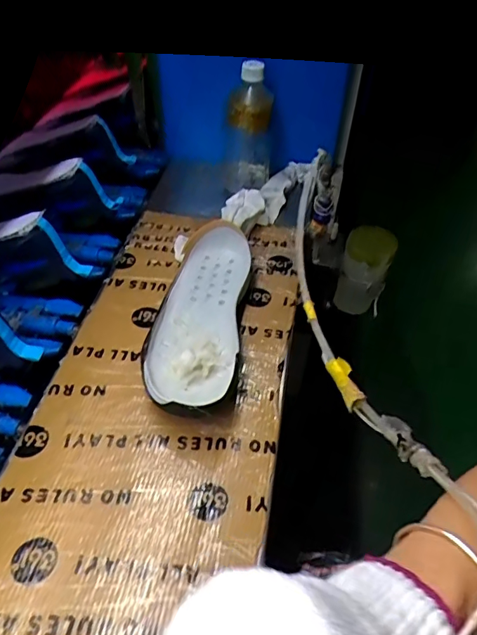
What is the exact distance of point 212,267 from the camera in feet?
1.966

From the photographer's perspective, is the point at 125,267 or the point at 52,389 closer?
the point at 52,389

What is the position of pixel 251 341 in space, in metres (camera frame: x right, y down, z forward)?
(0.015, 0.027, 0.551)

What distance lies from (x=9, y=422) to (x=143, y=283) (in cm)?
21.6

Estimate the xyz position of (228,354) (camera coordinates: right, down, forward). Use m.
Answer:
(-0.010, 0.038, 0.497)

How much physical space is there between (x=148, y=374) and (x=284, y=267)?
25.0 centimetres

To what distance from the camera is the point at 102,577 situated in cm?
37.3

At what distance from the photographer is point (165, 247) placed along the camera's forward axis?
2.153ft

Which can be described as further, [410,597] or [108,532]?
[108,532]

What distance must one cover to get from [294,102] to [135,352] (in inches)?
17.64

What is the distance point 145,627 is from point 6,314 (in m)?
0.411

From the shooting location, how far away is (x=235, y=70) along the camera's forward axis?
0.644 meters

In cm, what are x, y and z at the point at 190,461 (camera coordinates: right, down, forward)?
(-4.3, 13.0, 44.3)

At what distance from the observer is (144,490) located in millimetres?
420

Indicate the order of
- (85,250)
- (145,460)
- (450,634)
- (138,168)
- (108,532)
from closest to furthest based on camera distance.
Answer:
(450,634) → (108,532) → (145,460) → (85,250) → (138,168)

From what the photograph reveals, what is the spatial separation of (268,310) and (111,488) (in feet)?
0.871

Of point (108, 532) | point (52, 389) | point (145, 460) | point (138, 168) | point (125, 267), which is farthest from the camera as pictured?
point (138, 168)

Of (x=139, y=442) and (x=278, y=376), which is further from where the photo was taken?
(x=278, y=376)

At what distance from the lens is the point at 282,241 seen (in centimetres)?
67.1

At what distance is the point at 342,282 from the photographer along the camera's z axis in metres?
0.785

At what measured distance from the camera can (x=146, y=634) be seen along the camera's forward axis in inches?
13.55

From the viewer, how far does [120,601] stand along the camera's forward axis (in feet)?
1.181

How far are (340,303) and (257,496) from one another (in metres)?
0.473
